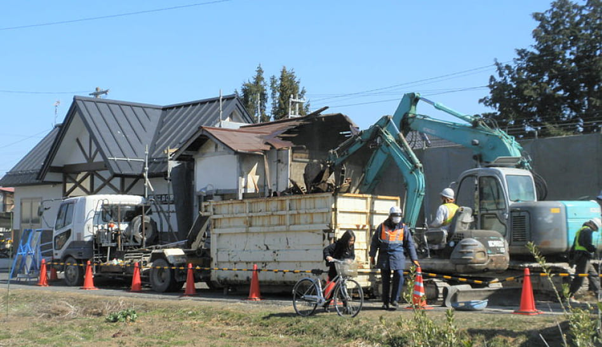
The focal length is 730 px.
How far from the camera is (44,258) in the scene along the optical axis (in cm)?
2433

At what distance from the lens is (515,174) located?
15281 mm

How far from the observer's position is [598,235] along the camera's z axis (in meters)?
14.1

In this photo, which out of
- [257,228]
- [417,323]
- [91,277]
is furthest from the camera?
[91,277]

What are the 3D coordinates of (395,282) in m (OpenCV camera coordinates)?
(1.65, 1.92, 12.75)

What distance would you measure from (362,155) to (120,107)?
57.6 ft

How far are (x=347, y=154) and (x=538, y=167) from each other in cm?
604

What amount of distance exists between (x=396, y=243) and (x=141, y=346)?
4611 mm

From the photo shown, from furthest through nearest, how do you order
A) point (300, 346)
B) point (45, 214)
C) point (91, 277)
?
point (45, 214), point (91, 277), point (300, 346)

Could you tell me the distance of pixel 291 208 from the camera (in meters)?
16.2

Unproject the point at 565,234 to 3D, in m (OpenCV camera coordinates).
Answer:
(5.19, 1.20, 14.26)

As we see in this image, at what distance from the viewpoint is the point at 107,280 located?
24438 mm

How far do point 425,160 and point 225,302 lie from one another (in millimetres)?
10579

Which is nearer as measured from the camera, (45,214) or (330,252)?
(330,252)

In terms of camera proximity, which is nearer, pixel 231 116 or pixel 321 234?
pixel 321 234

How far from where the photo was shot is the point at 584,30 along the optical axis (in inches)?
1403

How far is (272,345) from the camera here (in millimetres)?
11273

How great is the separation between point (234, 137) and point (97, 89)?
74.4ft

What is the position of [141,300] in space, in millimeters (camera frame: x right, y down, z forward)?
(-3603, 2865, 16406)

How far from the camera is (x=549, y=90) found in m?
35.3

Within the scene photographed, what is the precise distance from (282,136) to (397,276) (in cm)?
1260

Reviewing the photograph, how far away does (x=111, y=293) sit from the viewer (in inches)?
770

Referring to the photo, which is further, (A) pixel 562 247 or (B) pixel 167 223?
(B) pixel 167 223
